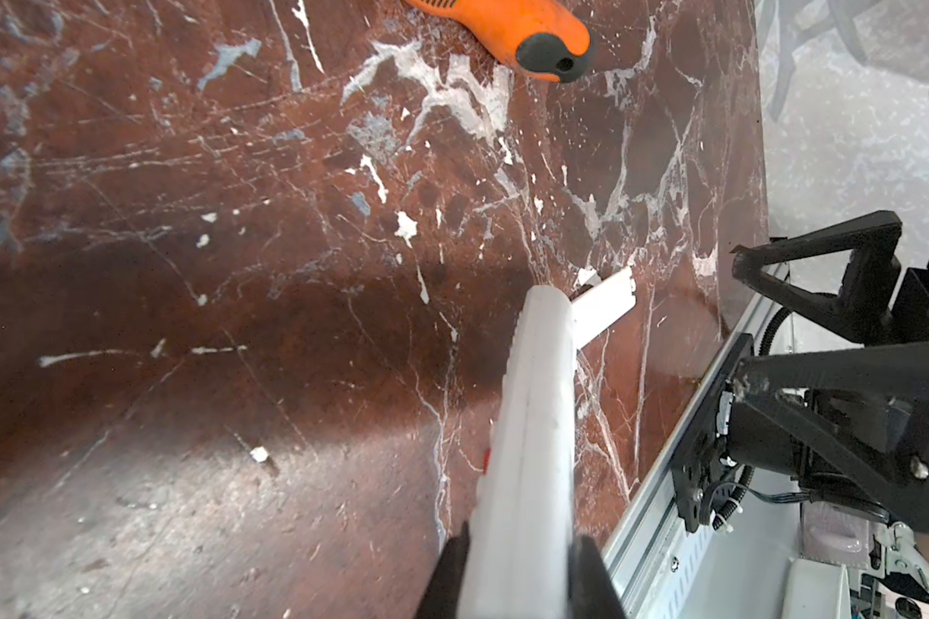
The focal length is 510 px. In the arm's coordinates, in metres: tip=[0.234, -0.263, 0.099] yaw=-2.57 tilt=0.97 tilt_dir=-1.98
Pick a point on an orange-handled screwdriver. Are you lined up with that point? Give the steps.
Orange-handled screwdriver: at (521, 23)
Where the gripper would land if it went straight down: (274, 461)
Offset right in the image ≈ 0.081 m
Offset up in the image ≈ 0.142 m
Image right, in the arm's axes = (cos(yaw), sin(yaw)) = (cos(-2.57), sin(-2.57)) = (-0.841, -0.541)
Image up, in the arm's axes = (-sin(yaw), cos(yaw)) = (0.541, -0.841)
Move = offset right × image right + offset up × image up = 0.081 × (-0.841, -0.541) + 0.142 × (0.541, -0.841) = (0.009, -0.163) m
New position = tip + move = (0.234, -0.263) + (0.009, -0.163) = (0.243, -0.426) m
Distance to move = √(0.009² + (-0.163)²) = 0.163 m
Lined up (within 0.02 m)? 0.163 ≥ 0.02, so no
